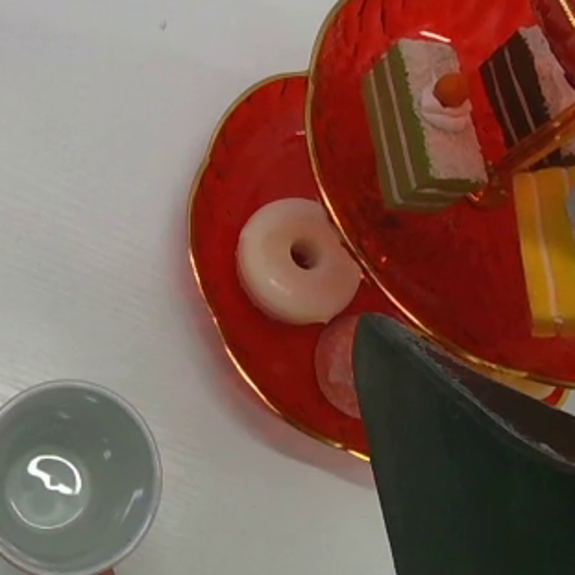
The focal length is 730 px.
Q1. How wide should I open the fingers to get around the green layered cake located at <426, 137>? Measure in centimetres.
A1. Looks like 3.9 centimetres.

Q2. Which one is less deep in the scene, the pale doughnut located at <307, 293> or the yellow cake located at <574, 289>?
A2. I'd say the yellow cake.

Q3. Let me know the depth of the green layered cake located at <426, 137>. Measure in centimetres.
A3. About 28.4 centimetres from the camera.

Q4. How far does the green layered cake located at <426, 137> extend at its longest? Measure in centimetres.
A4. Roughly 7.3 centimetres.

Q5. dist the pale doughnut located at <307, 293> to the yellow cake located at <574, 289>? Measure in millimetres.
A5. I'd say 133 millimetres.

